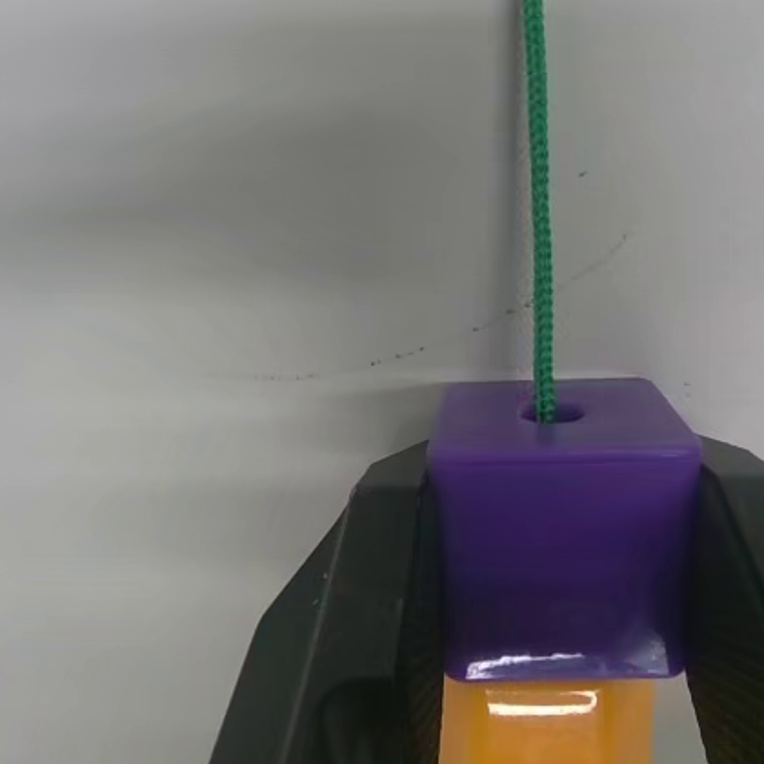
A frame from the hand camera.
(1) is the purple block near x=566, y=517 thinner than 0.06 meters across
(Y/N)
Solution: Y
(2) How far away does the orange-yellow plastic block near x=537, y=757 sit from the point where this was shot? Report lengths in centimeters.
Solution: Somewhere near 9.2 centimeters.
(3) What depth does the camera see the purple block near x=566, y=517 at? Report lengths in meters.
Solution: The depth is 0.076 meters.
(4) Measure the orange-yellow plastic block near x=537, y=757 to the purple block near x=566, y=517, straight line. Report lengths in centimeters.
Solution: My estimate is 3.8 centimeters.
